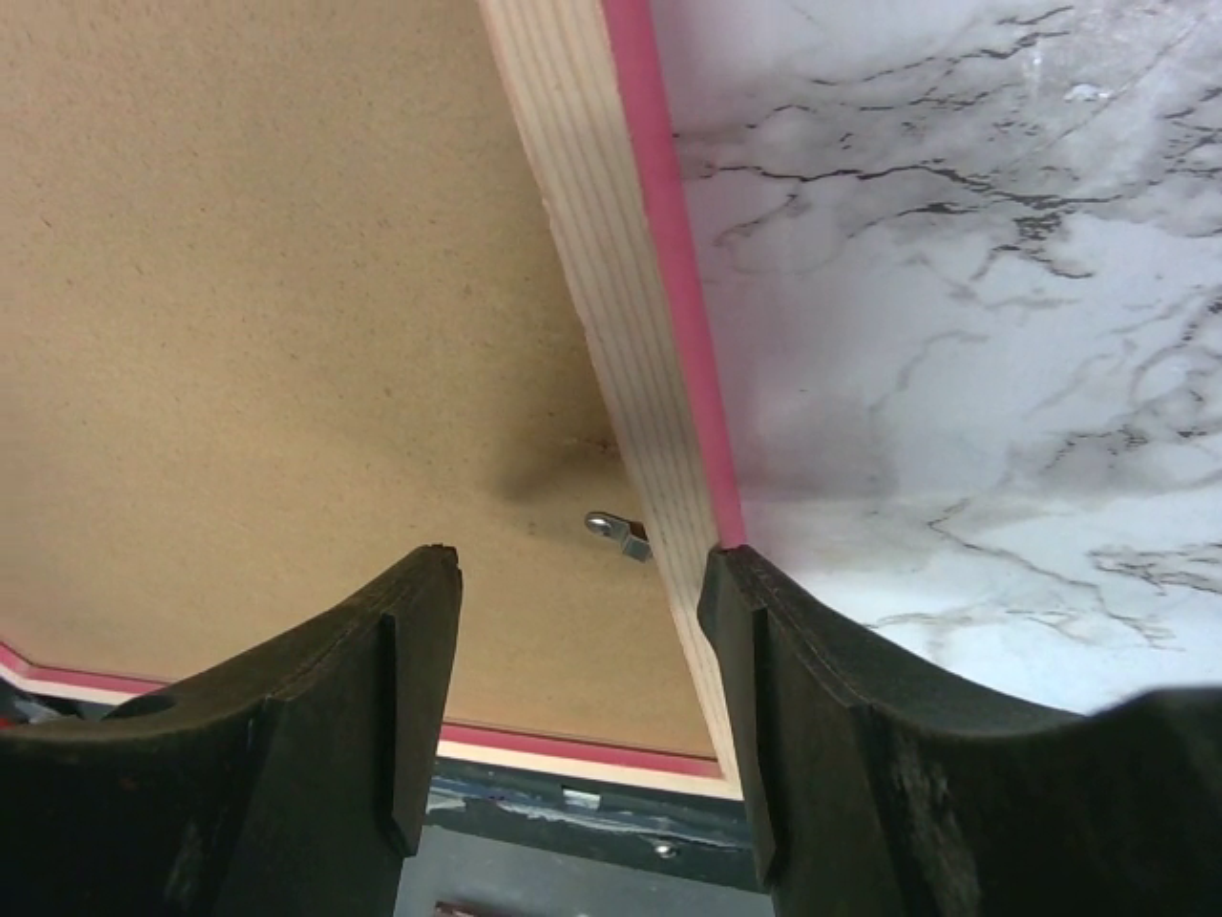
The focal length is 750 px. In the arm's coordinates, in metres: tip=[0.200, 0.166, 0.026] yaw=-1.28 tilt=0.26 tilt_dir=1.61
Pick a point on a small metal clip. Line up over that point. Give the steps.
Small metal clip: at (621, 530)
Going straight down, the gripper lands at: (605, 503)
Error right in the picture ≈ 0.003 m
Error up in the picture ≈ -0.007 m
Picture right, in the arm's axes = (cos(yaw), sin(yaw)) = (cos(-1.28), sin(-1.28)) = (0.287, -0.958)
Picture up, in the arm's axes = (-sin(yaw), cos(yaw)) = (0.958, 0.287)
Move = error right × picture right + error up × picture up = 0.003 × (0.287, -0.958) + (-0.007) × (0.958, 0.287) = (-0.006, -0.005) m
Goal = tip + move = (0.200, 0.166) + (-0.006, -0.005) = (0.194, 0.161) m
Length of the move = √((-0.006)² + (-0.005)²) = 0.008 m
Lined up before the move (within 0.02 m)? 0.008 < 0.02, so yes
